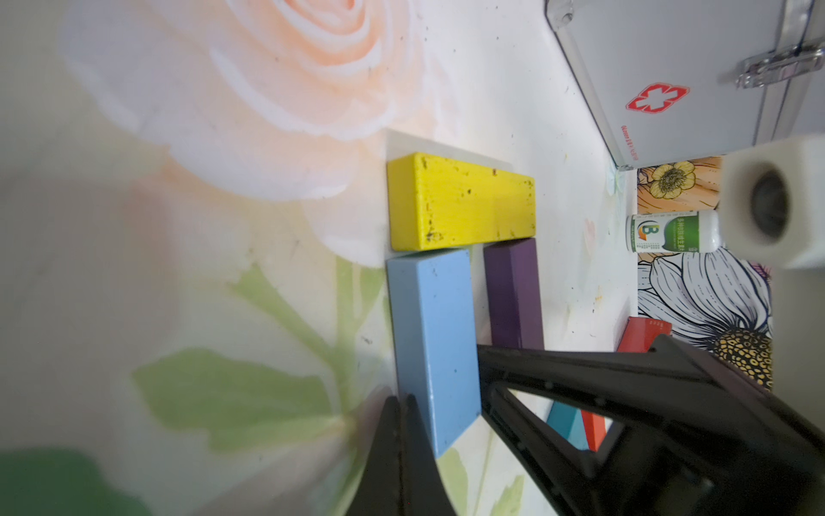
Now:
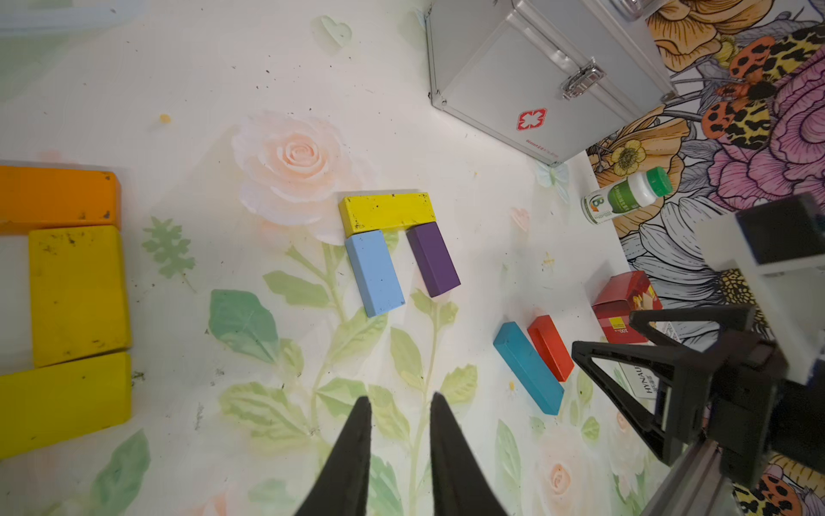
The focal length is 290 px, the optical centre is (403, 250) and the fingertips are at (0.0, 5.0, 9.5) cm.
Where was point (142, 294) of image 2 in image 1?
out of view
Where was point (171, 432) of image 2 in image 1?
out of view
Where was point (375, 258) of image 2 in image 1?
[452, 319]
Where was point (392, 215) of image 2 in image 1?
[487, 217]
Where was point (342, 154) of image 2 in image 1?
[412, 35]
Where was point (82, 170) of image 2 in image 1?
out of view
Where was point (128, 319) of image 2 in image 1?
out of view
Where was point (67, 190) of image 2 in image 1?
out of view
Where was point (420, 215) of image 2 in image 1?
[520, 222]
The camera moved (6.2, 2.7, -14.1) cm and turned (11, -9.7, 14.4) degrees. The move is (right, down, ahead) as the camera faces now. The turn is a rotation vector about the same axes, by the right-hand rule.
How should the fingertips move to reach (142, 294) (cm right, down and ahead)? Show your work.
Match in image 1: out of view, so can't triangulate
Depth by eye ≈ 16.0 cm
Right of the camera = (x - centre x) * depth / focal length = (142 - 403) * 16.0 / 290 = -14.4 cm
Down from the camera = (y - centre y) * depth / focal length = (294 - 250) * 16.0 / 290 = 2.4 cm
Offset = (right, down, depth) - fingertips = (-14.4, 2.4, 16.0) - (0.0, 5.0, 9.5) = (-14.4, -2.6, 6.5) cm
Would closing now pinch that exact spot? no
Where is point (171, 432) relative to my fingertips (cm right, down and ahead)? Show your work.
Match in image 1: out of view, so can't triangulate
Depth by eye ≈ 14.9 cm
Right of the camera ≈ -12.0 cm
Down from the camera ≈ 8.8 cm
Offset = (right, down, depth) - fingertips = (-12.0, 8.8, 14.9) - (0.0, 5.0, 9.5) = (-12.0, 3.8, 5.4) cm
Would closing now pinch that exact spot? no
